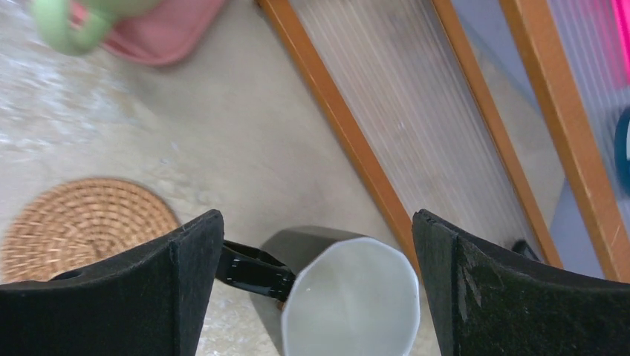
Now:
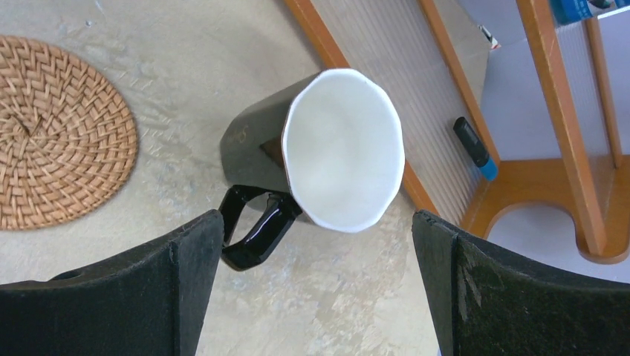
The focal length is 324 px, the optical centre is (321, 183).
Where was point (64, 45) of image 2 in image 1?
[142, 180]
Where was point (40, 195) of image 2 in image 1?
hidden
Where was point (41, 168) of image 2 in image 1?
hidden
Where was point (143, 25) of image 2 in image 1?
[207, 159]
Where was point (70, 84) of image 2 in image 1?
[138, 214]
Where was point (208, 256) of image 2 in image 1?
on the gripper
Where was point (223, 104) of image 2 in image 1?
[265, 226]
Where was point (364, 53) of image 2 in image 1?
[416, 172]
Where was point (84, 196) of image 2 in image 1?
hidden
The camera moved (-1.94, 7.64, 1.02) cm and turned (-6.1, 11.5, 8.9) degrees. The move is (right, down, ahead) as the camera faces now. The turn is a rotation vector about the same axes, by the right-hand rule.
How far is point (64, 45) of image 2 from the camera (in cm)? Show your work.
In image 1: (142, 180)
Lens distortion: small
Corrected for the turn = (142, 180) rotated by (6.1, -11.5, -8.9) degrees = (44, 180)
Disparity in y = 180 - 45 = 135 px
Pixels from centre = 180 - 183 = -3 px
Depth = (focal length × move down - pixels from centre × move ahead) / disparity = (324 × 7.64 - (-3) × 1.02) / 135 = (2475.36 - (-3.06)) / 135 = 2478.42 / 135 = 18.4 cm
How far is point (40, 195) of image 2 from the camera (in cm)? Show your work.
In image 1: hidden, so can't triangulate
Estimated depth ≈ 17.1 cm
